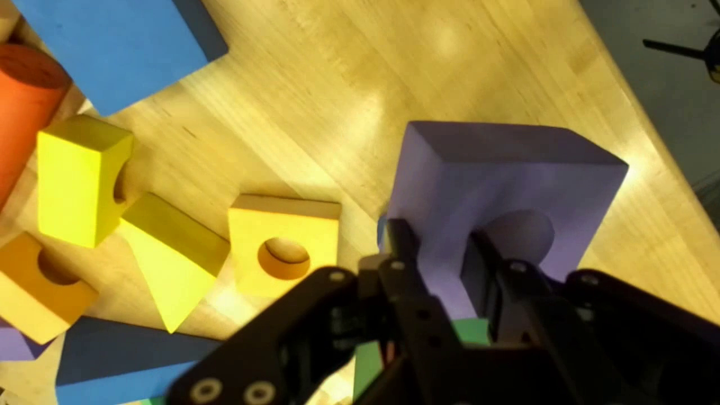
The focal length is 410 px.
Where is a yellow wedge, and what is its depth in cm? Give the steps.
Pixel: (174, 270)
Endpoints: (125, 240), (207, 292)
Size in the image = sqrt((207 - 125)**2 + (292 - 240)**2) = 97 px
Actual size ~ 6.4 cm
Depth = focal length * actual size / size in the image = 410 * 6.4 / 97 = 27.1 cm
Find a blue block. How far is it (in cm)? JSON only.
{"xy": [118, 51], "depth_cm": 21.8}
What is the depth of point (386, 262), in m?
0.128
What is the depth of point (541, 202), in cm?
14.9
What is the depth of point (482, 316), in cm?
14.1
